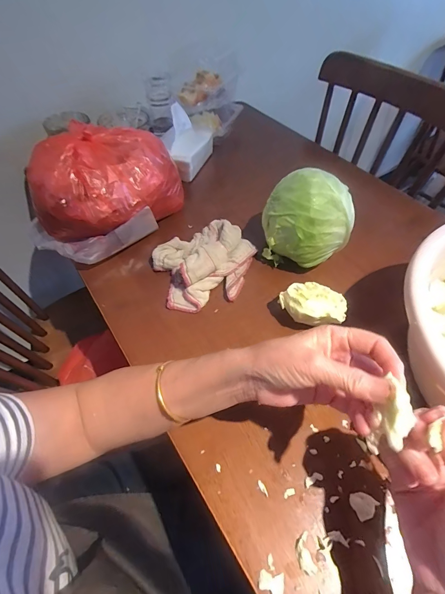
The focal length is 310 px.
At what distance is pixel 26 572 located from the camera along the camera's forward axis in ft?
0.720

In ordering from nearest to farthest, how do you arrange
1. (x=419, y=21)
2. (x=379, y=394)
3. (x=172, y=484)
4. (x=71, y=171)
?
1. (x=379, y=394)
2. (x=71, y=171)
3. (x=172, y=484)
4. (x=419, y=21)

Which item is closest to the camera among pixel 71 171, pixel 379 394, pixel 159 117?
pixel 379 394

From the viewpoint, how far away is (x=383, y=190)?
2.427 ft

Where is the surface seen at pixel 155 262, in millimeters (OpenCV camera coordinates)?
(-105, -54, 486)

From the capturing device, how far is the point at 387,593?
0.881 ft

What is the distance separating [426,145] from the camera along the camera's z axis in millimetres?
658

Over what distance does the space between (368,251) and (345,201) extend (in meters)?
0.375

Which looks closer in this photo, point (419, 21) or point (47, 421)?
point (47, 421)

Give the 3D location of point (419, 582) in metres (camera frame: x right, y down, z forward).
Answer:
(0.133, 0.193, 0.209)

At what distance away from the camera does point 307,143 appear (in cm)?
77.6

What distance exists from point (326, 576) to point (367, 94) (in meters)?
0.873

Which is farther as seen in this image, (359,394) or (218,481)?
(218,481)

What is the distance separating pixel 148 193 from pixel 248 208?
29.8cm

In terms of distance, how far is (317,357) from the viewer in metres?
0.239

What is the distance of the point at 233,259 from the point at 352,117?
1.835 feet

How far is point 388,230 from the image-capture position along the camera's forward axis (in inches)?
28.98

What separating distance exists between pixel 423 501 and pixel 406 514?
0.052ft

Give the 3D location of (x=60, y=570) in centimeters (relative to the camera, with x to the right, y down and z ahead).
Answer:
(-12.7, 21.5, 24.3)

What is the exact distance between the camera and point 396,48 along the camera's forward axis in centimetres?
124.6

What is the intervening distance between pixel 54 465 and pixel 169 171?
43.9cm

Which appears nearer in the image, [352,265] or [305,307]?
[305,307]

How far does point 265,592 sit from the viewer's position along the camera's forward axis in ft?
0.883
